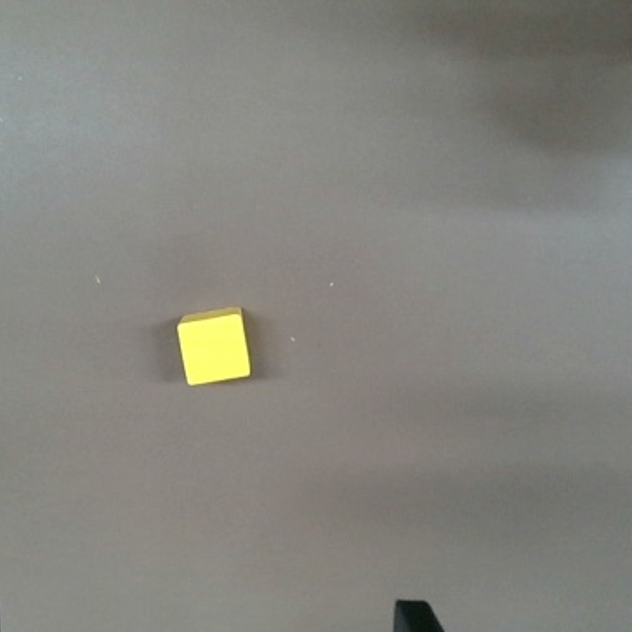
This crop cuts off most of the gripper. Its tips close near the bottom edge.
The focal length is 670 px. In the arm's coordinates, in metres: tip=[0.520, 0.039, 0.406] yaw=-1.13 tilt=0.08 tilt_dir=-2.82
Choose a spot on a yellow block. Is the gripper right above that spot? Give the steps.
Yellow block: at (214, 339)
Going straight down, the gripper lands at: (232, 359)
Offset right in the image ≈ -0.015 m
Offset up in the image ≈ 0.016 m
Image right, in the arm's axes = (cos(yaw), sin(yaw)) = (cos(-1.13), sin(-1.13)) = (0.427, -0.904)
Image up, in the arm's axes = (-sin(yaw), cos(yaw)) = (0.904, 0.427)
Move = offset right · image right + offset up · image up = -0.015 · (0.427, -0.904) + 0.016 · (0.904, 0.427) = (0.008, 0.020) m
Goal = tip + move = (0.520, 0.039) + (0.008, 0.020) = (0.528, 0.059) m
Distance to move = √(0.008² + 0.020²) = 0.022 m
Lined up (within 0.02 m)? 0.022 ≥ 0.02, so no
